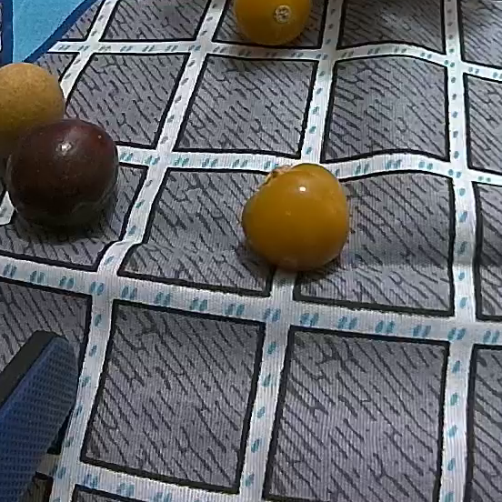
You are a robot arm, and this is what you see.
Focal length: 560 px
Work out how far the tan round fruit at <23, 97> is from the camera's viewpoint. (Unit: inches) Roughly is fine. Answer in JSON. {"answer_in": 5}
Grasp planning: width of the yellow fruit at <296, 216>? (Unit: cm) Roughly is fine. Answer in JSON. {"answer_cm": 2}
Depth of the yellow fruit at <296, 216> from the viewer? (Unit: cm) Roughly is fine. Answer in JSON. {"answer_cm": 11}
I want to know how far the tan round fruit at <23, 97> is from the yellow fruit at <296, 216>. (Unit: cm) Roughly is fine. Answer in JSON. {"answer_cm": 8}
